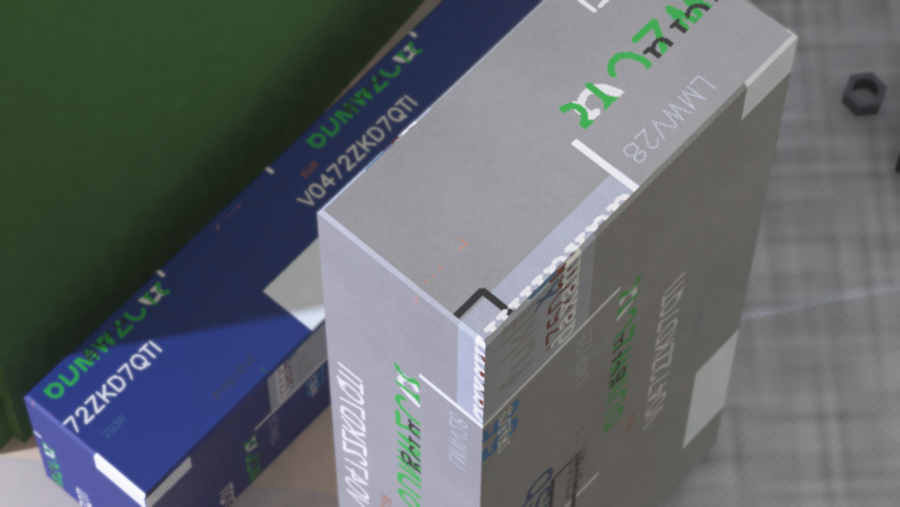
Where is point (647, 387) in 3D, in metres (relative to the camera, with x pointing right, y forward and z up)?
(0.041, 0.592, -0.028)

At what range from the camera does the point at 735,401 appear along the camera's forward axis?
68.3cm

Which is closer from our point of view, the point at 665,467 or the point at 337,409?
the point at 337,409

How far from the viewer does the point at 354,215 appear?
50.1 cm

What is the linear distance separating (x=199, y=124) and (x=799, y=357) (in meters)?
0.155

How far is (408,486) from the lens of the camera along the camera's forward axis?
1.875 feet

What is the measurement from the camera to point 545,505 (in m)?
0.587

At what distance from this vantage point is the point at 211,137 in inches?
26.30

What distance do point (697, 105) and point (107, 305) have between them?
0.206 metres

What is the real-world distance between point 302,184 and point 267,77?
3.2 centimetres

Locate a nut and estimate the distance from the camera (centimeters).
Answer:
(868, 84), 72.4 centimeters

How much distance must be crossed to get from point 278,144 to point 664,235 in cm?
19.3

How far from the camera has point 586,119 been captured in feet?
1.676

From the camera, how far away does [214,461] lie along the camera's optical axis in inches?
25.24

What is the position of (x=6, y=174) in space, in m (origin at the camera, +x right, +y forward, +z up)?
(-0.091, 0.588, 0.016)

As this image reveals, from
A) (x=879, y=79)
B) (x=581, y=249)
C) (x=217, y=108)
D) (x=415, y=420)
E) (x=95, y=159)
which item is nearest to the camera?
(x=581, y=249)

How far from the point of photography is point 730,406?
68.3cm

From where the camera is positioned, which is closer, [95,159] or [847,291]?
[95,159]
